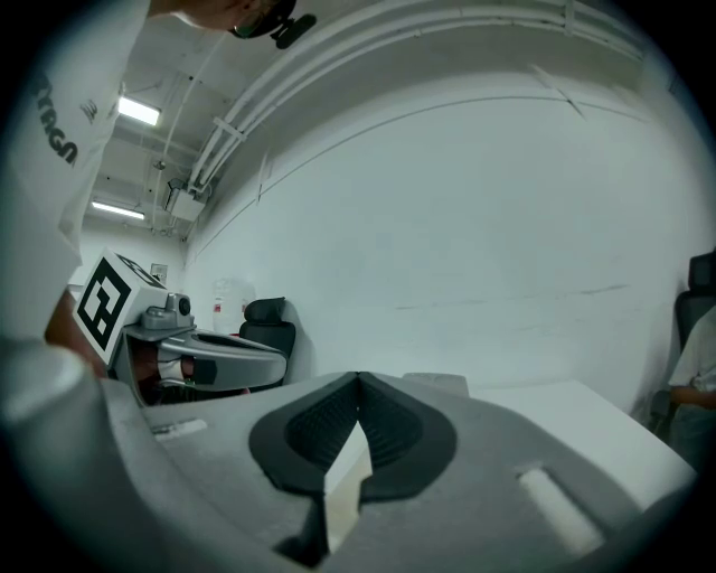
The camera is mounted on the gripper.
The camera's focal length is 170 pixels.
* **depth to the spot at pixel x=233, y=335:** 103 centimeters
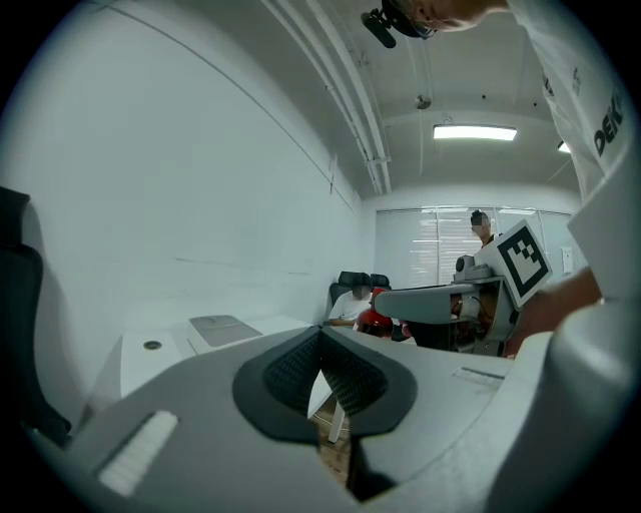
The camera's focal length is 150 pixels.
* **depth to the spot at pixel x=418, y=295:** 13 centimeters
